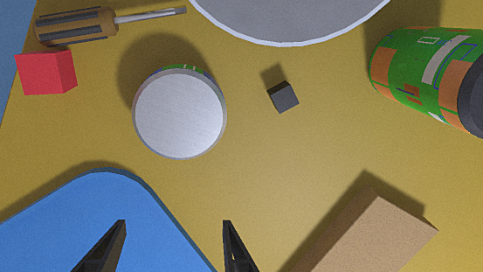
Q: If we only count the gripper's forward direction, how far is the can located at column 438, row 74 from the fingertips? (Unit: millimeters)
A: 105 millimeters
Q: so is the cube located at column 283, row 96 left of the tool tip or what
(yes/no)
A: No
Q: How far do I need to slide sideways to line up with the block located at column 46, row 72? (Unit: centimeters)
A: 11.8 centimeters to the left
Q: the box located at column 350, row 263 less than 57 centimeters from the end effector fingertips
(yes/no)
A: Yes
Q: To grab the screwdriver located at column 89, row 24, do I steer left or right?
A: Left
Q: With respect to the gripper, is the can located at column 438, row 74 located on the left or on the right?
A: Right
